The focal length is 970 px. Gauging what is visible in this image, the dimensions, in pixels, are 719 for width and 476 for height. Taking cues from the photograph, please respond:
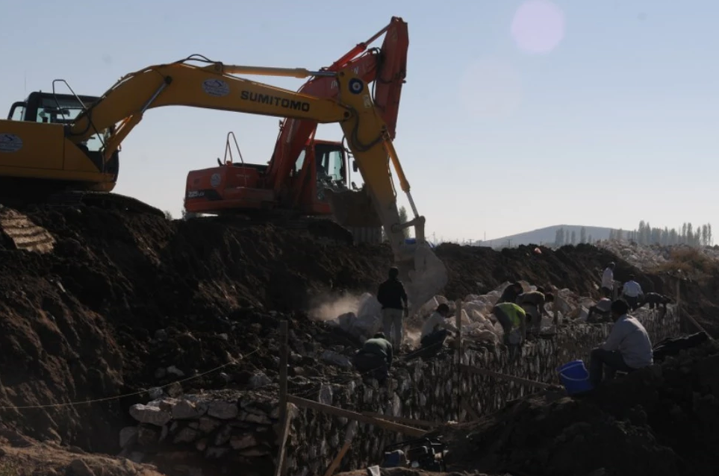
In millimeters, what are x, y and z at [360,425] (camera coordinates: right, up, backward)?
(8, -1972, -10137)

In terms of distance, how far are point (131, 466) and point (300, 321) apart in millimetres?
9119

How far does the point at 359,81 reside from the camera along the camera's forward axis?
653 inches

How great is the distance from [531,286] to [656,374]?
13339mm

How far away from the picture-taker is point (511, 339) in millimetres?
14054

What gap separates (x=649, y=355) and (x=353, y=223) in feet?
38.3

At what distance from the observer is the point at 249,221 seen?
63.7ft

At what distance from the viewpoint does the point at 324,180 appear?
19.5 m

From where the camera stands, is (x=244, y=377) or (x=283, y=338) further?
(x=244, y=377)

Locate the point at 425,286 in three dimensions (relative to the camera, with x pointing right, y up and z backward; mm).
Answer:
(1112, -828, -16328)

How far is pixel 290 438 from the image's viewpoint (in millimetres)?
9107

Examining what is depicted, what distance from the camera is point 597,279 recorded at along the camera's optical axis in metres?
31.6

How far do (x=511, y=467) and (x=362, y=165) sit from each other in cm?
940

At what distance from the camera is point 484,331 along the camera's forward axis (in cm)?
1556

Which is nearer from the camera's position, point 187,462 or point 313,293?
point 187,462

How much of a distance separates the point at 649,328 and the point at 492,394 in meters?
9.93

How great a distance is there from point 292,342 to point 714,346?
5.83m

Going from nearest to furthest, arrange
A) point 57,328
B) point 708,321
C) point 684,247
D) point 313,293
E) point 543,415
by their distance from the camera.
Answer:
point 543,415 → point 57,328 → point 313,293 → point 708,321 → point 684,247

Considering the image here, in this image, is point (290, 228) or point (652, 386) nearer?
point (652, 386)

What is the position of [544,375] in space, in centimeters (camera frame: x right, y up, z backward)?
(300, -223, -1558)

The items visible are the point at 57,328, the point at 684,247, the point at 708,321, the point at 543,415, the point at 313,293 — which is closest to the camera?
the point at 543,415

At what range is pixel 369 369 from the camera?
11121mm

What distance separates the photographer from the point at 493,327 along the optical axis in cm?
1628
